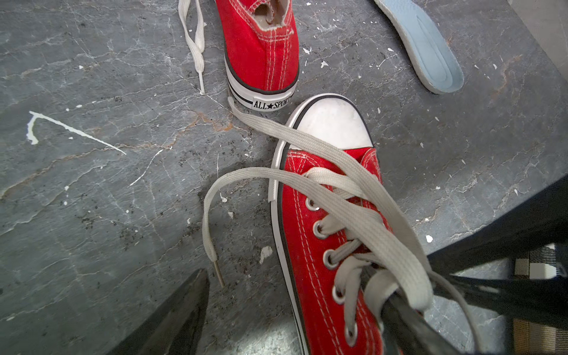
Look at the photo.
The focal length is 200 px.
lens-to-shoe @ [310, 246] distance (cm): 11.6
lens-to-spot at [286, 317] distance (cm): 14.3
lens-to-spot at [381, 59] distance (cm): 25.6
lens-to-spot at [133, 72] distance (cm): 17.0
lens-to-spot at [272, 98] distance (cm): 16.9
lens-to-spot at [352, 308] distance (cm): 9.2
